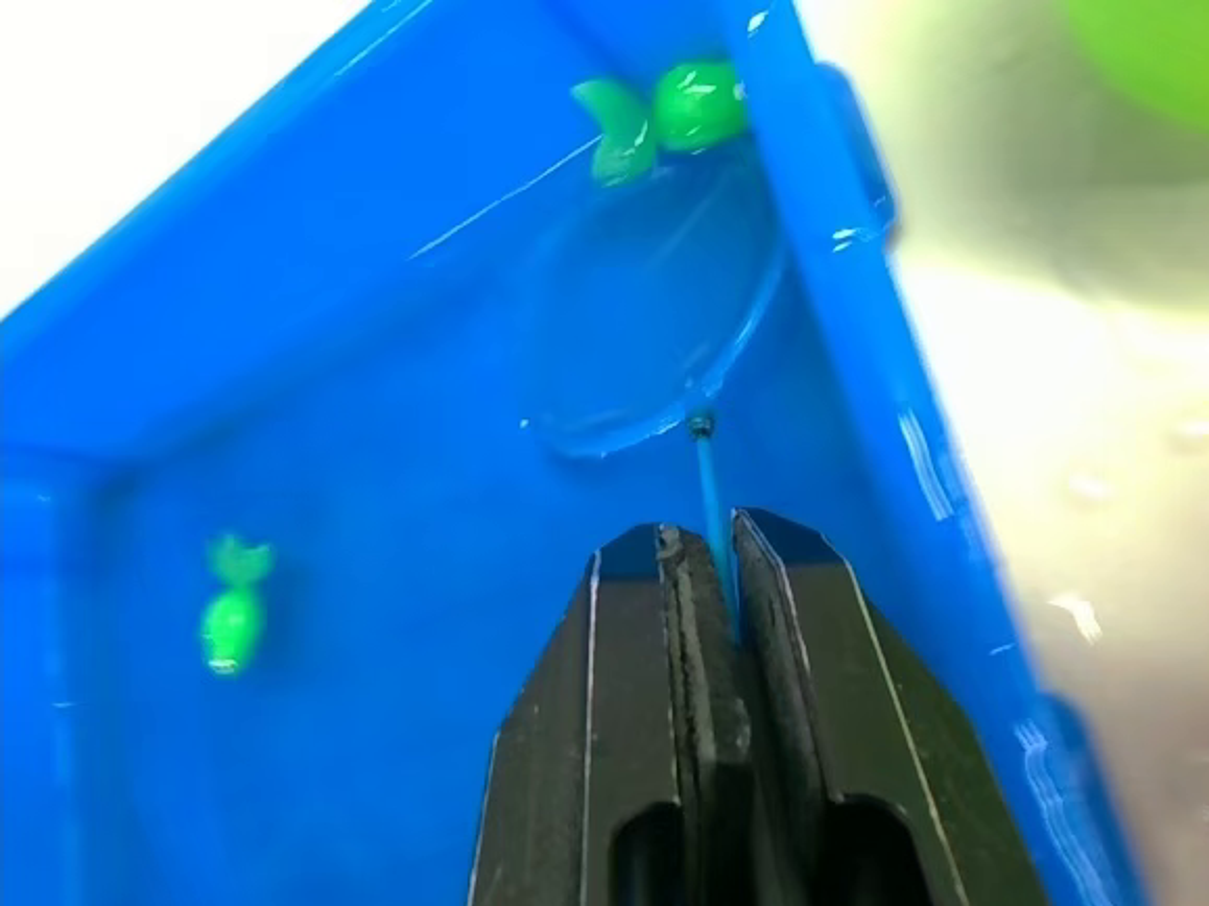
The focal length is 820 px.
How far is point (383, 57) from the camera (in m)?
0.148
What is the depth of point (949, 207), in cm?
15.4
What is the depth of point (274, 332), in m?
0.209
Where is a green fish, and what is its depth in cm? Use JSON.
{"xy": [234, 616], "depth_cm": 21.3}
